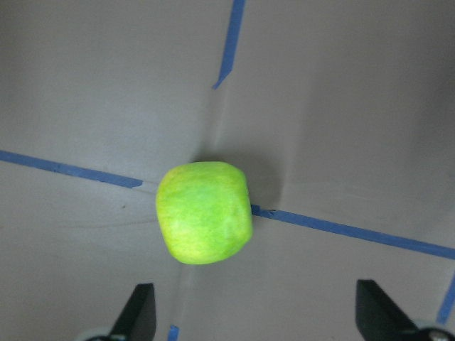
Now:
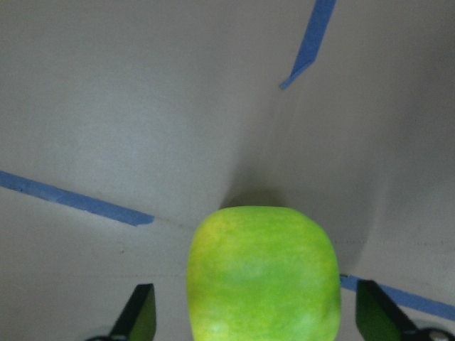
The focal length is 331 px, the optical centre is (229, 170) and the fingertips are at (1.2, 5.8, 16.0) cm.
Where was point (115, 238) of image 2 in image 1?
[118, 197]
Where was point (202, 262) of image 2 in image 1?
[163, 190]
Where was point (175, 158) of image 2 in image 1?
[153, 140]
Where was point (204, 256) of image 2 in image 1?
[164, 187]
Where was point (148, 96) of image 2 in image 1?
[130, 102]
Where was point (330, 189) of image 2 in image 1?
[253, 152]
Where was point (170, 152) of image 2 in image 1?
[149, 136]
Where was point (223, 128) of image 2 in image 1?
[181, 118]
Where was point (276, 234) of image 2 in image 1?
[206, 171]
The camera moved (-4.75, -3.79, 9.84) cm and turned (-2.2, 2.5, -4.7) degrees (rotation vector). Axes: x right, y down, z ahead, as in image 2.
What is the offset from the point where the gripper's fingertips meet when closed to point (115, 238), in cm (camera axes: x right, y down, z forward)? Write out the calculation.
Match in image 1: (118, 197)
Lens distortion: small
Corrected for the turn = (118, 197) rotated by (2.2, -2.5, 4.7) degrees = (101, 175)
Disparity in y = 175 - 238 = -63 px
Pixels from centre = 175 - 170 = 5 px
Depth = (focal length * move down - pixels from centre * move ahead) / disparity = (331 * (-3.79) - 5 * 9.84) / (-63) = (-1254.49 - 49.2) / (-63) = -1303.69 / (-63) = 20.7 cm
Right of the camera = (x - centre x) * depth / focal length = (115 - 229) * 20.7 / 331 = -7.1 cm
Down from the camera = (y - centre y) * depth / focal length = (238 - 170) * 20.7 / 331 = 4.3 cm
From the fingertips = (right, down, depth) - fingertips = (-7.1, 4.3, 20.7) - (1.2, 5.8, 16.0) = (-8.3, -1.5, 4.7) cm
Between the fingers? no
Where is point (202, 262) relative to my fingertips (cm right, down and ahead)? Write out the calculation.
Match in image 1: (163, 190)
Lens distortion: small
Corrected for the turn = (163, 190) rotated by (2.2, -2.5, 4.7) degrees = (147, 171)
Disparity in y = 171 - 262 = -91 px
Pixels from centre = 171 - 170 = 1 px
Depth = (focal length * move down - pixels from centre * move ahead) / disparity = (331 * (-3.79) - 1 * 9.84) / (-91) = (-1254.49 - 9.84) / (-91) = -1264.33 / (-91) = 13.9 cm
Right of the camera = (x - centre x) * depth / focal length = (202 - 229) * 13.9 / 331 = -1.1 cm
Down from the camera = (y - centre y) * depth / focal length = (262 - 170) * 13.9 / 331 = 3.9 cm
From the fingertips = (right, down, depth) - fingertips = (-1.1, 3.9, 13.9) - (1.2, 5.8, 16.0) = (-2.3, -1.9, -2.1) cm
Between the fingers? no
